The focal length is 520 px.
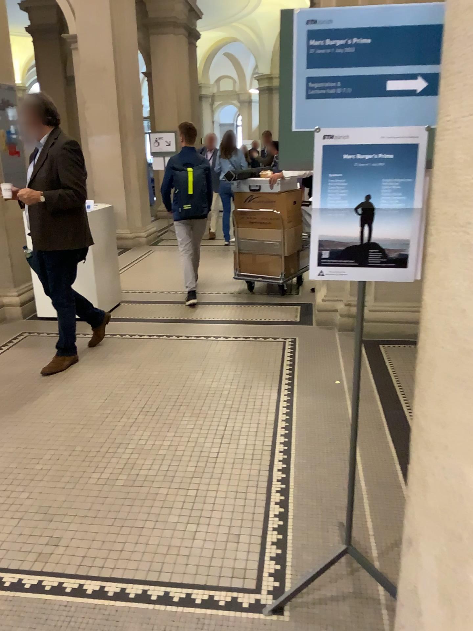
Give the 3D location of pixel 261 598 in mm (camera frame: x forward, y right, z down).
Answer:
(1788, 81, 973)

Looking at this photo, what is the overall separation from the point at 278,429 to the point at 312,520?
0.75m

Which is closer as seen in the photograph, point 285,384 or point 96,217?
point 285,384

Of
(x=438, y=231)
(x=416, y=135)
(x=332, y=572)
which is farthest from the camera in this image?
(x=332, y=572)

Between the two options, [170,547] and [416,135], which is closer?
[416,135]

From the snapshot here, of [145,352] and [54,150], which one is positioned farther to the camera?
[145,352]

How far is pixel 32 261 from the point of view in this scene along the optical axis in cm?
369

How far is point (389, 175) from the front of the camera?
1.43m

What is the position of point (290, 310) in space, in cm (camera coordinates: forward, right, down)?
(482, 49, -3)

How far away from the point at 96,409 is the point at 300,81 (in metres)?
2.35

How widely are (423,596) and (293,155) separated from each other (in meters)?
1.10

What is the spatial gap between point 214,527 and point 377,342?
2.37 m

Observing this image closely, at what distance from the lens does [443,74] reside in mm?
750

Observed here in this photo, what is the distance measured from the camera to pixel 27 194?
11.9 feet

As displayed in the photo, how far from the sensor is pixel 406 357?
12.7 feet

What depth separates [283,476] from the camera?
8.11ft

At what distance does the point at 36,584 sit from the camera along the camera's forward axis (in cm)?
188

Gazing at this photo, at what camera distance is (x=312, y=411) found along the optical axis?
3059mm

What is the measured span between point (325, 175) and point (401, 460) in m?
1.66

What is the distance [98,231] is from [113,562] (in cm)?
334

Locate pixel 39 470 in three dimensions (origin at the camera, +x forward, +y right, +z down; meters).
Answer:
(2.55, -0.96, 0.76)

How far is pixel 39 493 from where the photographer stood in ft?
7.82

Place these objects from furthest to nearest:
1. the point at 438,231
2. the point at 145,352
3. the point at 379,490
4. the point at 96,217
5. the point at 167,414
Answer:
1. the point at 96,217
2. the point at 145,352
3. the point at 167,414
4. the point at 379,490
5. the point at 438,231
